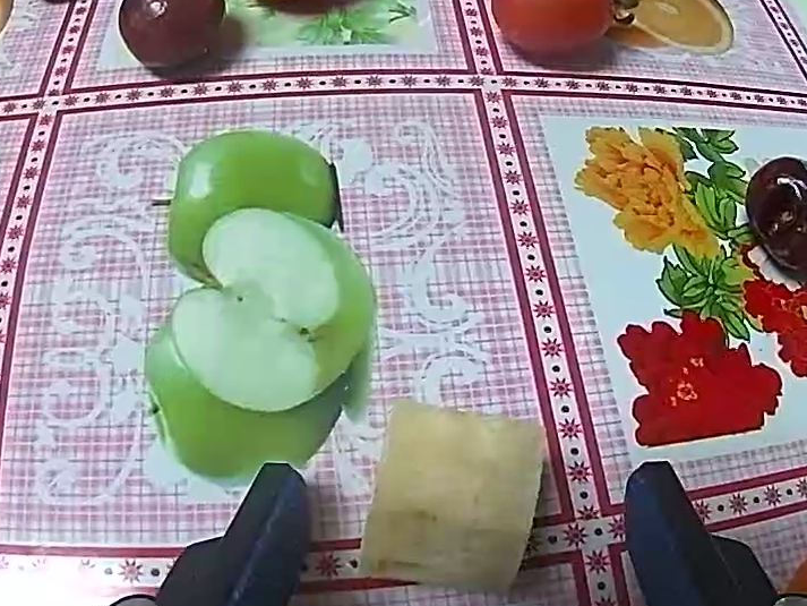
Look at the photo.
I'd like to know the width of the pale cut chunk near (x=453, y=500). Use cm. 2.5 cm
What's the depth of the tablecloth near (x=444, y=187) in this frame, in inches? 6.5 in
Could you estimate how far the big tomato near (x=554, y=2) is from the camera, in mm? 177 mm
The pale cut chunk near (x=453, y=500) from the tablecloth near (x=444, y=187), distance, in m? 0.085 m
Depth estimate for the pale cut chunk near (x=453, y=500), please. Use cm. 10.3 cm
